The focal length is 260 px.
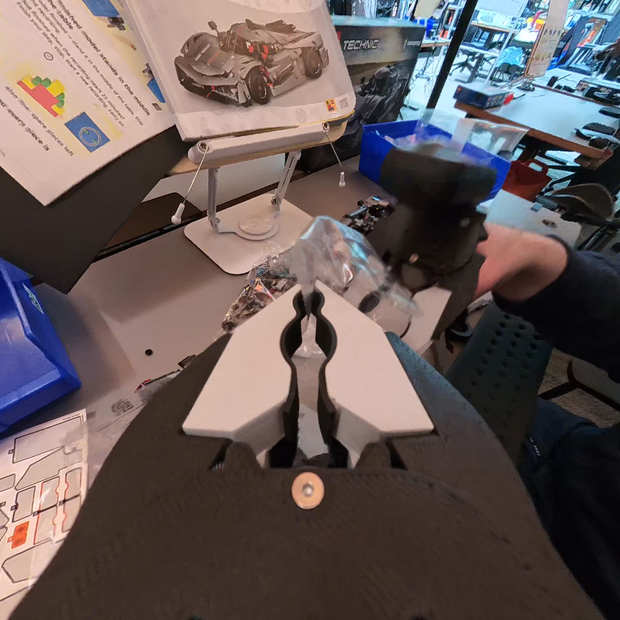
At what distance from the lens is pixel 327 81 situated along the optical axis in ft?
1.263

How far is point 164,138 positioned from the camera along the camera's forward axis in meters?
0.296

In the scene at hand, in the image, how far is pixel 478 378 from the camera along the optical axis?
1.096 ft

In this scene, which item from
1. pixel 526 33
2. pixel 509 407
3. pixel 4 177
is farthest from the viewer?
pixel 526 33

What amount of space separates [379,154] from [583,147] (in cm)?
133.7

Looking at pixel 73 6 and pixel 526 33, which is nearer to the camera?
pixel 73 6

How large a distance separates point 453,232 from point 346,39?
0.568 m

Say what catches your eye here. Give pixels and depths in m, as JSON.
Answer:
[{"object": "grey table", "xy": [140, 302], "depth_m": 0.375}, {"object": "instruction booklet", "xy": [248, 66], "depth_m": 0.322}]

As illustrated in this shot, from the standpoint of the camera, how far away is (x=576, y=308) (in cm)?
27.9

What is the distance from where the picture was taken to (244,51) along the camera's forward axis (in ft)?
1.044

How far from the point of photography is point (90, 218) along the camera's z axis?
28.0 centimetres

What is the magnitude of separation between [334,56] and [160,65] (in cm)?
24.7

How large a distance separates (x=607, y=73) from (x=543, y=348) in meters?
5.021

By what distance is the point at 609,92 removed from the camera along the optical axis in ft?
6.143

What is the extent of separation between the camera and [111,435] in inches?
10.67

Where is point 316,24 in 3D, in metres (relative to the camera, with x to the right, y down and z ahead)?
(0.009, -0.406, 0.370)

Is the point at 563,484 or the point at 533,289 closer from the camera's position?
the point at 533,289

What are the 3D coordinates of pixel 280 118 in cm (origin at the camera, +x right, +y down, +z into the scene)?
(-4.0, -25.8, 35.1)
